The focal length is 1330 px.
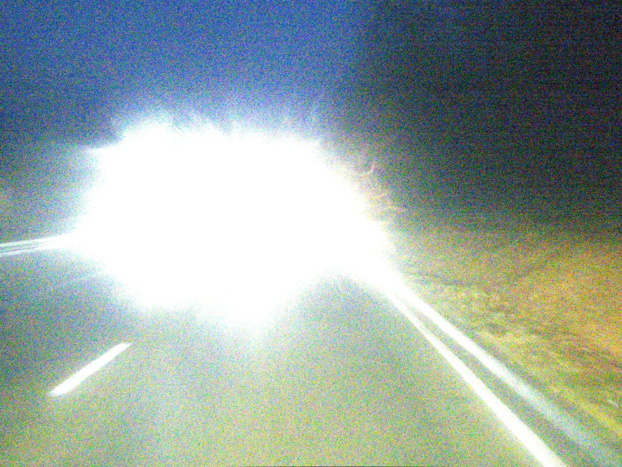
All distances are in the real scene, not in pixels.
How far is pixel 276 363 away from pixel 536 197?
81.3ft

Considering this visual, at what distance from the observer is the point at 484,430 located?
9251 millimetres

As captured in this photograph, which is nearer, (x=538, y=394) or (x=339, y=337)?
(x=538, y=394)

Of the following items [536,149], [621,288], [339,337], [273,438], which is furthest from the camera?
[536,149]

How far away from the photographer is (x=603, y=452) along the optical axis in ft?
26.9

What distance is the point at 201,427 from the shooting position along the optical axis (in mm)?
9335

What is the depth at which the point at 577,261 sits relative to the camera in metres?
21.7

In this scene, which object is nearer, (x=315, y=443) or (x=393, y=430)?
(x=315, y=443)

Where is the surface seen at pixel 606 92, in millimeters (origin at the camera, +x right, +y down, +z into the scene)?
(6157, -2916, 27639)

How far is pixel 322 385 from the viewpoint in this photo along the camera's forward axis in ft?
37.7

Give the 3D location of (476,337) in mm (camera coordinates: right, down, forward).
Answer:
(1897, 1190, 15295)

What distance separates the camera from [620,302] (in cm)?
1628

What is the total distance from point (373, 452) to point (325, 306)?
41.8ft

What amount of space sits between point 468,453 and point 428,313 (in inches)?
455

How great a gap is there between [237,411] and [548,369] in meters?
3.04

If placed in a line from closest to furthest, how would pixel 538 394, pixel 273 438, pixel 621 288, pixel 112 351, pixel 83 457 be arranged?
pixel 83 457 < pixel 273 438 < pixel 538 394 < pixel 112 351 < pixel 621 288

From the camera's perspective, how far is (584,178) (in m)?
31.6

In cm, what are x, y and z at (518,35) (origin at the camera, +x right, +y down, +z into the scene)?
(588, -558, 3777)

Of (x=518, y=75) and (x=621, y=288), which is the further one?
(x=518, y=75)

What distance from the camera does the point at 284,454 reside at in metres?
8.36

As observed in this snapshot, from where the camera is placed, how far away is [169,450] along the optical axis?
8521 millimetres

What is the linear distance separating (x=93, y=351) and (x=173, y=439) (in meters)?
5.46

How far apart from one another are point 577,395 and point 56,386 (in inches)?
171
